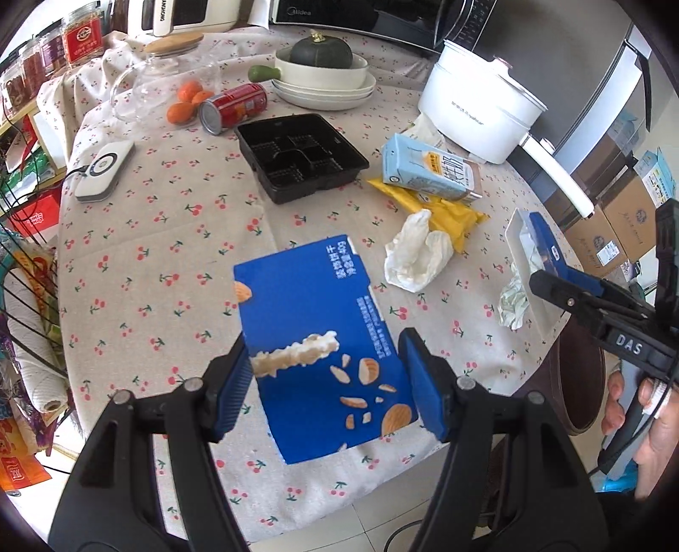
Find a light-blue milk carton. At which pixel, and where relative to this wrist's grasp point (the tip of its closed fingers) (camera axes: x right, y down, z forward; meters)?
[428, 167], offset (0.103, -0.138, 0.111)

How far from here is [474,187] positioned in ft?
0.85

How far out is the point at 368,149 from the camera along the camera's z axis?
32.4cm

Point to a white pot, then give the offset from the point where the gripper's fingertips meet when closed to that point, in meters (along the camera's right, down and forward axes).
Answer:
[479, 105], offset (0.248, -0.299, 0.183)

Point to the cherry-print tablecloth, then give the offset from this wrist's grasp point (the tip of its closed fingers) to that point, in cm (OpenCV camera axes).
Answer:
[169, 263], offset (-13.6, -3.8, 6.5)

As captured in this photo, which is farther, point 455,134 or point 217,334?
point 455,134

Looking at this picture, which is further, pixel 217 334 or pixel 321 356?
pixel 217 334

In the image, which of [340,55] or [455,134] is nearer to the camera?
[340,55]

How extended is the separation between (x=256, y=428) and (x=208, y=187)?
22.5 centimetres

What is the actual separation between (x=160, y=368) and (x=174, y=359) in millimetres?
14

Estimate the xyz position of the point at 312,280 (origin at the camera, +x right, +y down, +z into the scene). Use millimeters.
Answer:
(-7, 5, 108)

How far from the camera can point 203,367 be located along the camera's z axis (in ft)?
0.54

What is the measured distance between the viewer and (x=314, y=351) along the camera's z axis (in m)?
0.10

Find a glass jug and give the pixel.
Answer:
(161, 81)

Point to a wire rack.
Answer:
(25,305)

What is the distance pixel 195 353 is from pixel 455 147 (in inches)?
19.57

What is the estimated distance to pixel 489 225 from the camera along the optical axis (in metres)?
0.30

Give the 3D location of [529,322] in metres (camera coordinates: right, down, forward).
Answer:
(0.235, 0.065, 0.233)

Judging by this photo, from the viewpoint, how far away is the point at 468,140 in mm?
372

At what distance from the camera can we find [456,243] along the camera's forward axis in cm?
23.2

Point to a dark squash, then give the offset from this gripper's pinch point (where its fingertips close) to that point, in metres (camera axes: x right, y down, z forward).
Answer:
(323,53), offset (-0.007, -0.351, 0.160)

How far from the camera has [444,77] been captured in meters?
0.33

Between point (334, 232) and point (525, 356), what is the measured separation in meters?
0.25
